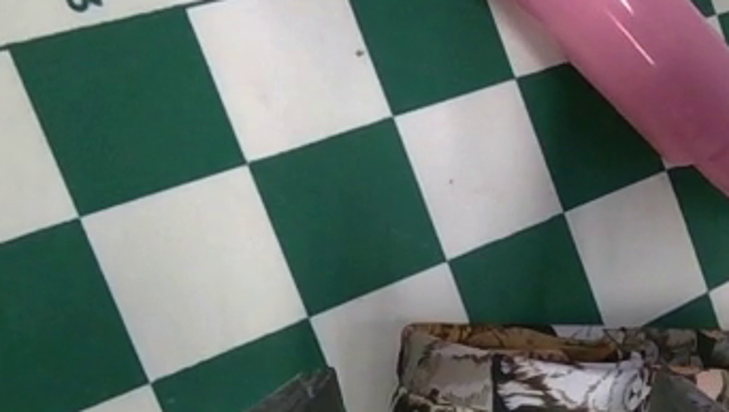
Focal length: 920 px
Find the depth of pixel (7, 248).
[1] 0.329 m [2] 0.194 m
[2] 0.194 m
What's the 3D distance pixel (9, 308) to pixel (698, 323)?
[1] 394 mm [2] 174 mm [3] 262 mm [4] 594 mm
[2] 174 mm
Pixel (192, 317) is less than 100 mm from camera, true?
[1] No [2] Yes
[1] No
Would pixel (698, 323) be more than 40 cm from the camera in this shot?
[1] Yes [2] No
[2] No
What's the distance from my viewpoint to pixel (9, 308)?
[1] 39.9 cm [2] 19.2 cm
[2] 19.2 cm
